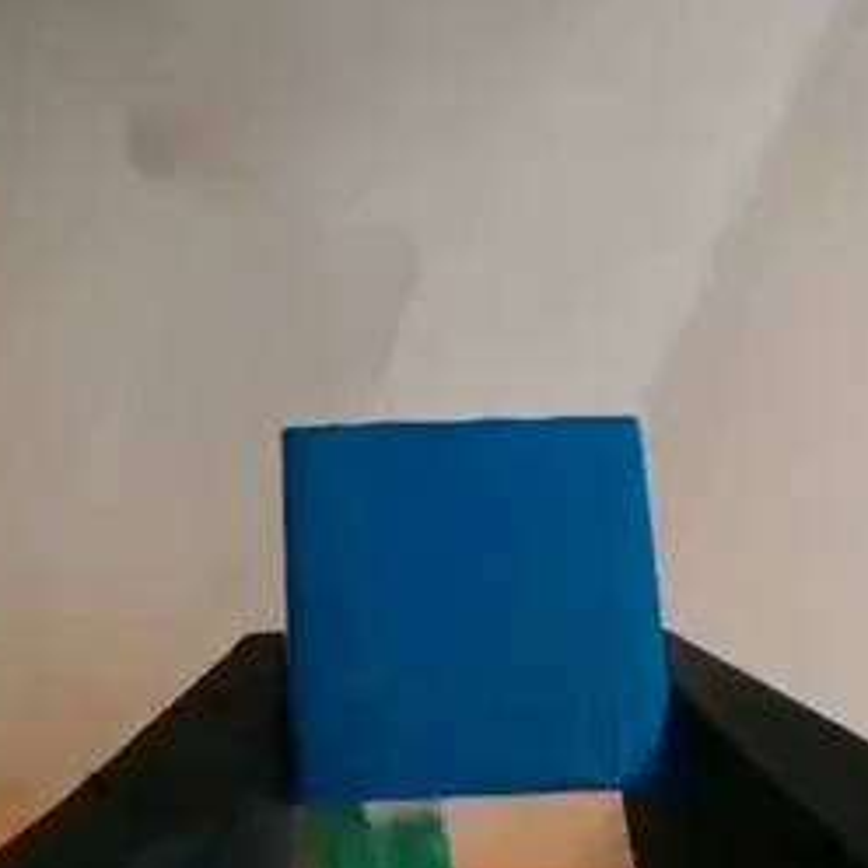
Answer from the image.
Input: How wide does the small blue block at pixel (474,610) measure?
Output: Roughly 2.9 centimeters.
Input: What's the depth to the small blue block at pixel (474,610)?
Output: 8.6 centimeters or so.
